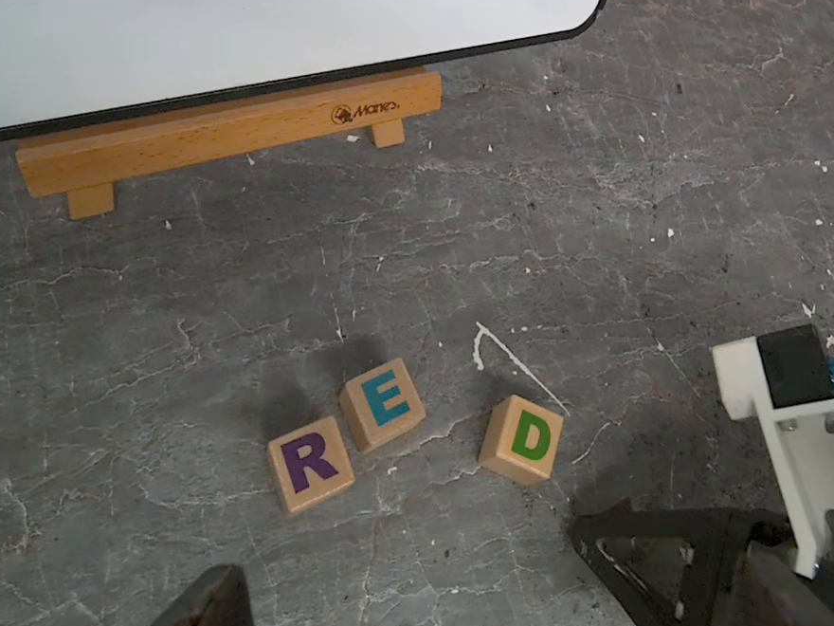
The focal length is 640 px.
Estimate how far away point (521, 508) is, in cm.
32.3
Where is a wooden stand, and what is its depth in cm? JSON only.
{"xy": [72, 163], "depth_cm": 26.2}
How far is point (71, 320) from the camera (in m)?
0.290
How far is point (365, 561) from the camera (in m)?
0.290
